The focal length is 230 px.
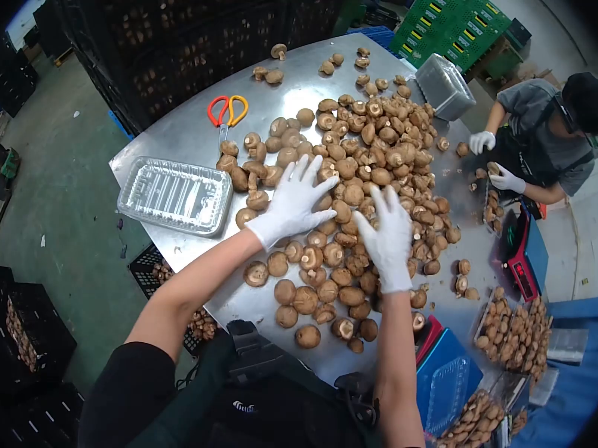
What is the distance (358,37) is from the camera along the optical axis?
692mm

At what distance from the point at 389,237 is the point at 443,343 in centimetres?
28.8

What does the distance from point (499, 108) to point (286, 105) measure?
2.591 feet

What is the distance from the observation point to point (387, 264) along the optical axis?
1.159 ft

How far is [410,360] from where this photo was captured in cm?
29.1

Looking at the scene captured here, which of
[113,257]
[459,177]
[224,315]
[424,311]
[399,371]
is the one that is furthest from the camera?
[113,257]

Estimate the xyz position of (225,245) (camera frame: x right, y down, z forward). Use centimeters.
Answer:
(-11.4, 3.2, 34.1)

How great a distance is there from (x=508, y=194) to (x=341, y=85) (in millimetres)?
789

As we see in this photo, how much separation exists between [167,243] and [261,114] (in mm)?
387

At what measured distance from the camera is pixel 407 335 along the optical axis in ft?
1.016

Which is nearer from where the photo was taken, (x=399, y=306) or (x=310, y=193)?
(x=399, y=306)

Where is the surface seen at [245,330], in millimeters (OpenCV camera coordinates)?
(-69, 137, 265)

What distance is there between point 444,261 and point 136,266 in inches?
47.95

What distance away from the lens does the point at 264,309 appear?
17.22 inches

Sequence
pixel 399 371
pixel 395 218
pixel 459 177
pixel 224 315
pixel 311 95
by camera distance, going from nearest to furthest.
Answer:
pixel 399 371 < pixel 395 218 < pixel 224 315 < pixel 311 95 < pixel 459 177

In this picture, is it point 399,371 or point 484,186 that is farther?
point 484,186

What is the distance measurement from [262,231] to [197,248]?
0.590 ft

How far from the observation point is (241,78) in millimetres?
559

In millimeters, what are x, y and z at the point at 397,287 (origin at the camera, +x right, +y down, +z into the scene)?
(160, 102, 339)

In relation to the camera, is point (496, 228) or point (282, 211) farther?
point (496, 228)

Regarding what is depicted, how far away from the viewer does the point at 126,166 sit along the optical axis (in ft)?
1.425

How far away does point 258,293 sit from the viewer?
444 mm

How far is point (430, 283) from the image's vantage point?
0.519 m
